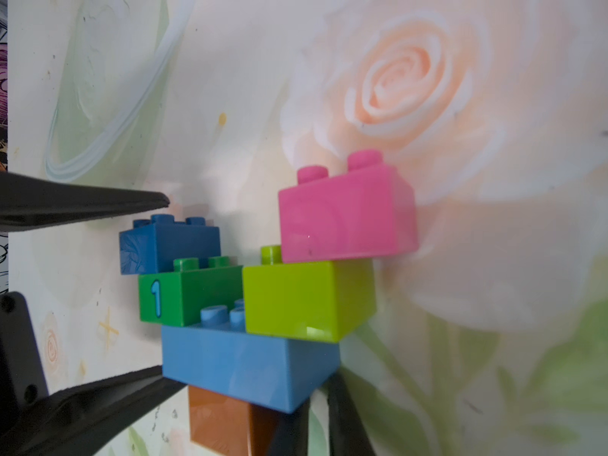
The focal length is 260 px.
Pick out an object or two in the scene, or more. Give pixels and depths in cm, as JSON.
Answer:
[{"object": "orange brick", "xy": [220, 418], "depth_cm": 8.6}, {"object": "bar", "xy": [236, 363], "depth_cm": 8.2}]

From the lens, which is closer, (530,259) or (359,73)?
(530,259)

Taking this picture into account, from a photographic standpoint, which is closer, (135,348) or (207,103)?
(207,103)

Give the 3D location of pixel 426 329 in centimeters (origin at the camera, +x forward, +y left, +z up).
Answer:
(7.9, -4.0, -3.1)

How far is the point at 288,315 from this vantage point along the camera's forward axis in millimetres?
72

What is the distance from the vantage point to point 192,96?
0.499 feet

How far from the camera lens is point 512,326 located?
0.07 meters

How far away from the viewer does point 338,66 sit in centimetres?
10.1

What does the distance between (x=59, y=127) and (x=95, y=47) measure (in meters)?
0.10

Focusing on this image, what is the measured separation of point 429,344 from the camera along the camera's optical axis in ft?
0.26

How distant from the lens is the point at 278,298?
0.07 meters

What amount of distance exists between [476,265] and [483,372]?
0.096ft

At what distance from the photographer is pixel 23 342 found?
12.8cm

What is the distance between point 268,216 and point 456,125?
0.08 meters

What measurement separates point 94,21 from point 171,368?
27.3cm

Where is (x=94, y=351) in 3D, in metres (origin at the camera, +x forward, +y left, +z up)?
(0.219, 0.174, -0.096)

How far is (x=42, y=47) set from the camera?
30.3cm

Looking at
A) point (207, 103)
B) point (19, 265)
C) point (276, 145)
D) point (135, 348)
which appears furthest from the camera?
point (19, 265)
